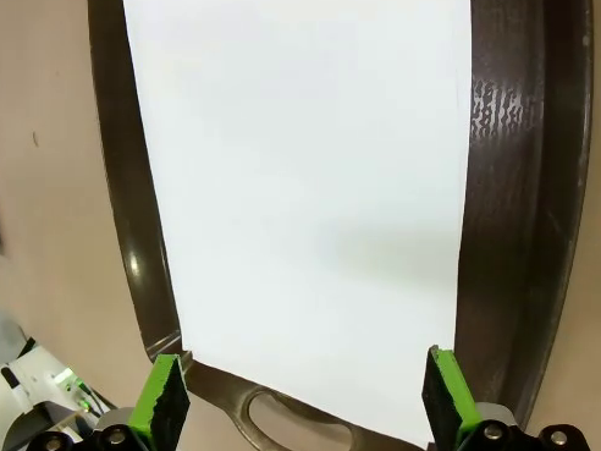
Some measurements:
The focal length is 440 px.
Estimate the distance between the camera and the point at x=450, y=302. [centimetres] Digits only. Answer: 19.8
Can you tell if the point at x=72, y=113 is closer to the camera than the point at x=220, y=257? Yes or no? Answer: No
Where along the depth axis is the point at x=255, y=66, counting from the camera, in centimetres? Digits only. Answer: 21.8
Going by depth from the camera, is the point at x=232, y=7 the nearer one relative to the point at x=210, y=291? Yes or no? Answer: Yes
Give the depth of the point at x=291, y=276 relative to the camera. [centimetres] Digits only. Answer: 25.1
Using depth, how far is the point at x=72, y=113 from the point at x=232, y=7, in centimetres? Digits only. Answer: 21.1
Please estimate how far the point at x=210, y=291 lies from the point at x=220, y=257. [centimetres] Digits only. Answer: 3.3
